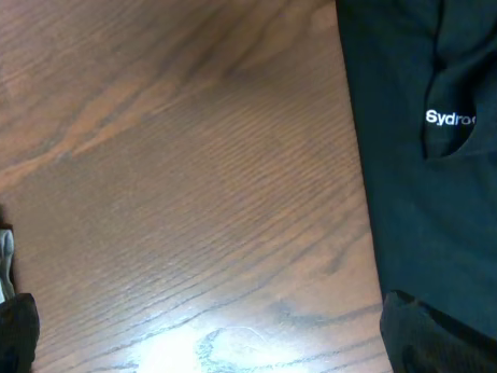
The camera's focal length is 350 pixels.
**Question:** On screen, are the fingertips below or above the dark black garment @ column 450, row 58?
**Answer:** below

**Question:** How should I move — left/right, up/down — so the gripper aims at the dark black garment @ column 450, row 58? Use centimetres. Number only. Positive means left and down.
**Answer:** [-18.1, -5.5]

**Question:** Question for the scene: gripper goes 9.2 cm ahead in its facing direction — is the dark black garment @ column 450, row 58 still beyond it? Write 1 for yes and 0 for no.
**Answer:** 1

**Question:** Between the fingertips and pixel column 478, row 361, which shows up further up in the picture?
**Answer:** the fingertips

